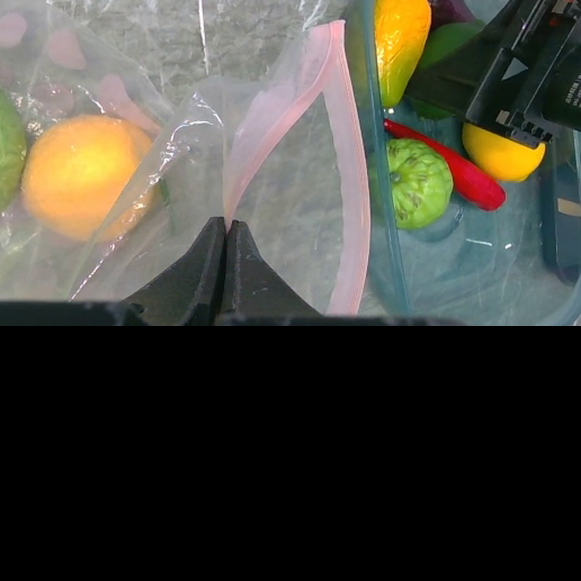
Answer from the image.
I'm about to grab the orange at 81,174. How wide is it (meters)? 0.053 meters
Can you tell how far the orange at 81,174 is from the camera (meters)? 0.243 meters
